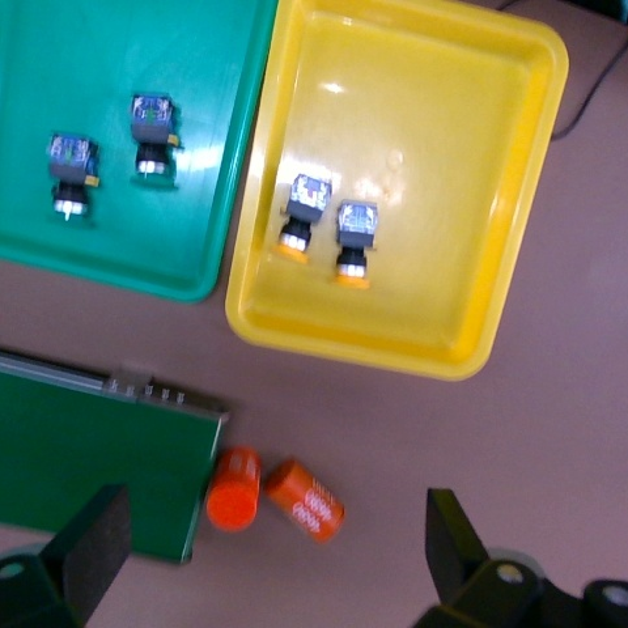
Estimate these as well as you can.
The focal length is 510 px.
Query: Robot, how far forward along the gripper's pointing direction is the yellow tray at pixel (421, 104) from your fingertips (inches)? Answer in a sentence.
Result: Ignoring sideways offset, the yellow tray at pixel (421, 104) is ahead of the fingertips along the tool axis by 13.4 in.
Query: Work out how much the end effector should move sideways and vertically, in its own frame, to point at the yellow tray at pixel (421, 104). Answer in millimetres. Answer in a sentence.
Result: The alignment correction needed for the yellow tray at pixel (421, 104) in the gripper's own frame is 114 mm right and 223 mm up.
